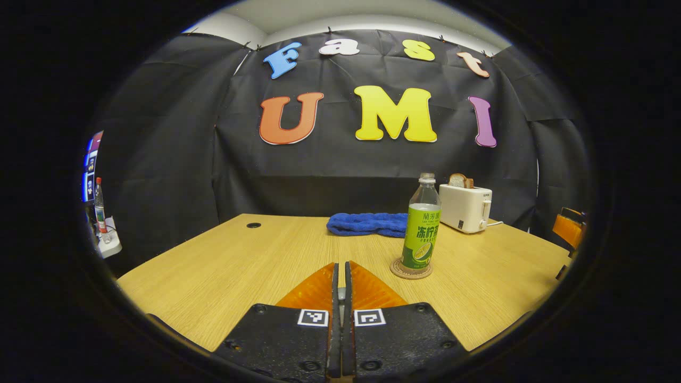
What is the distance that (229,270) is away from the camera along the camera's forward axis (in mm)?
253

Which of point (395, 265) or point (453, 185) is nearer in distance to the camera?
point (395, 265)

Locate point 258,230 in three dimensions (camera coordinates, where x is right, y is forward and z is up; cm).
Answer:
(-26.4, 50.1, -13.0)

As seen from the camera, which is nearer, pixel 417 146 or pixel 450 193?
pixel 450 193

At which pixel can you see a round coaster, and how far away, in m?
[409, 269], 0.266 m

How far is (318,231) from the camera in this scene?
1.685 ft

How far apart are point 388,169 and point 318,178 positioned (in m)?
0.267

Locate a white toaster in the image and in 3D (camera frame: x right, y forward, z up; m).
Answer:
[466, 207], at (0.377, 0.399, -0.043)

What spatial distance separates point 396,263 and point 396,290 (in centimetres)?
9.0

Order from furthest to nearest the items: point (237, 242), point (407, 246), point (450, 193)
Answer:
point (450, 193), point (237, 242), point (407, 246)

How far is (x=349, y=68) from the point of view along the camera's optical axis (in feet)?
1.978

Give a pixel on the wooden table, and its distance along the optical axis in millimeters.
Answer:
[239,266], 276 millimeters

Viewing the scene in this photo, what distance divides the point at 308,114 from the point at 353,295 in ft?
2.429

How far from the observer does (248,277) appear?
245 millimetres

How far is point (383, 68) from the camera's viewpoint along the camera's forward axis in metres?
0.575

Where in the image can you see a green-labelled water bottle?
(423, 234)

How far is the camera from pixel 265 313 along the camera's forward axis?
0.060 metres

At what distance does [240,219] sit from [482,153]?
1073 mm

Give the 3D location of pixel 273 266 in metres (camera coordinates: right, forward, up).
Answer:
(-0.134, 0.299, -0.166)

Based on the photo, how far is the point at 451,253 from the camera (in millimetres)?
320

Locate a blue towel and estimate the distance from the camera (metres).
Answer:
(367, 224), 0.492 metres

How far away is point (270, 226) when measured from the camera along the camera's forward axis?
545 mm

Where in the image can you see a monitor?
(90, 169)
